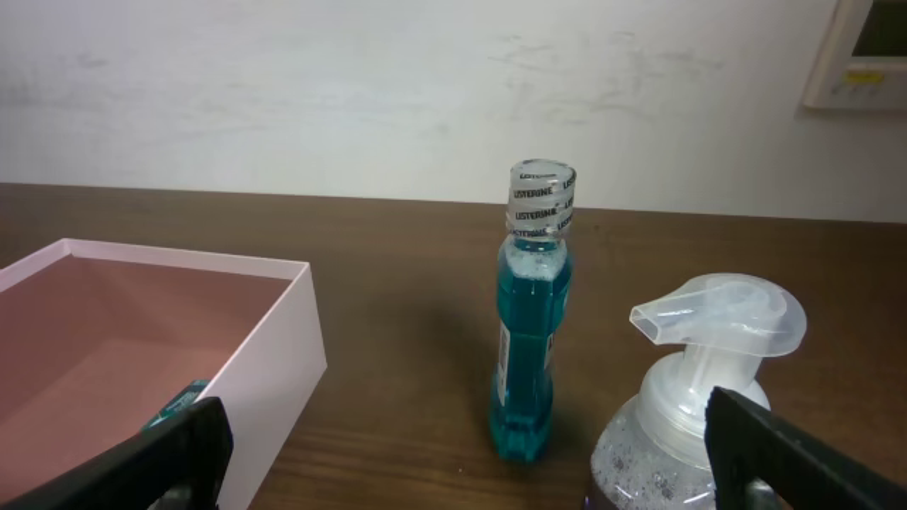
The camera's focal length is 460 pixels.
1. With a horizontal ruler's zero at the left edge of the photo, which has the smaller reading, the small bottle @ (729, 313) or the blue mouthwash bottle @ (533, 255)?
the blue mouthwash bottle
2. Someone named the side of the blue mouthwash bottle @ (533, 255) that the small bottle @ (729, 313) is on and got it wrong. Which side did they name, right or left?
left
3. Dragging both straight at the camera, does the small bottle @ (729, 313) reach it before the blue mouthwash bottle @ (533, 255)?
yes
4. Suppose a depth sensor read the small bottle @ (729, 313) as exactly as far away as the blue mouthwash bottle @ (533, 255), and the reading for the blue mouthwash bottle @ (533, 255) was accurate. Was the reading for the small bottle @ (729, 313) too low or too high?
too high
